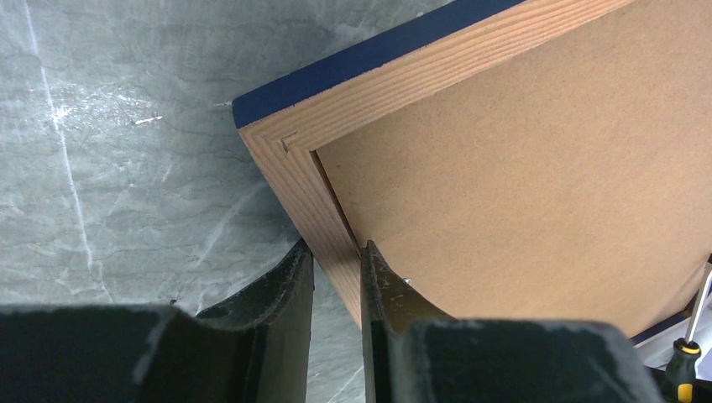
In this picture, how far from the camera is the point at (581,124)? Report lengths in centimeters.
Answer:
about 15.4 centimeters
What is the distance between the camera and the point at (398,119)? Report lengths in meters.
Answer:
about 0.122 meters
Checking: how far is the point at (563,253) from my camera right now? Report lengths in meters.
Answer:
about 0.225 meters
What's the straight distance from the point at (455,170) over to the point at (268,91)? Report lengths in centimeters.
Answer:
about 8.0 centimeters
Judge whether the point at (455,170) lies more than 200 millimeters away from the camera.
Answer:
no
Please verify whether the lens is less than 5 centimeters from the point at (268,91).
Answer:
no
